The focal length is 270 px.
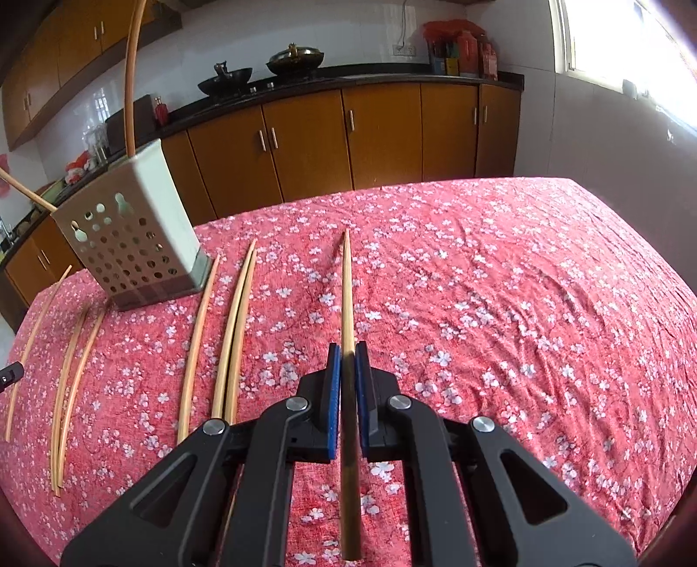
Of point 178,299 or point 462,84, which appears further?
point 462,84

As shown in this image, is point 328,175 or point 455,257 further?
point 328,175

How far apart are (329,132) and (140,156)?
1.215 metres

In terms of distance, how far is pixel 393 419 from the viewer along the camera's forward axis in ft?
0.231

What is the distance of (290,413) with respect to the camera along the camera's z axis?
71mm

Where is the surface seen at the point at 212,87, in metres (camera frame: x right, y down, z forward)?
(-0.701, -1.015, 0.982)

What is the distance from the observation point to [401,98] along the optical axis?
1104 mm

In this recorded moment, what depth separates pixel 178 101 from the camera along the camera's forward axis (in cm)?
119.6

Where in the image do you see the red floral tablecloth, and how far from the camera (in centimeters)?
(501,284), 20.3 centimeters

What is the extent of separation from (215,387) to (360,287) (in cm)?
13.4

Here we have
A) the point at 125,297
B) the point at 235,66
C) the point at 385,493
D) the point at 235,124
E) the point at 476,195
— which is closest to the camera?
the point at 385,493

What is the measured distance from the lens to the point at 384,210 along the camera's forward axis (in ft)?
0.999

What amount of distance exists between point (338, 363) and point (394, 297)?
113 mm

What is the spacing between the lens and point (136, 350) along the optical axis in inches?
7.26

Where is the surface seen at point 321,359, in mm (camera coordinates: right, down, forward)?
(-17, 50, 171)

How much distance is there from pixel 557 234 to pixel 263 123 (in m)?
1.243

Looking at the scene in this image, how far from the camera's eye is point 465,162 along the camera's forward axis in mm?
1419

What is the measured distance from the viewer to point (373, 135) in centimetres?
122.1
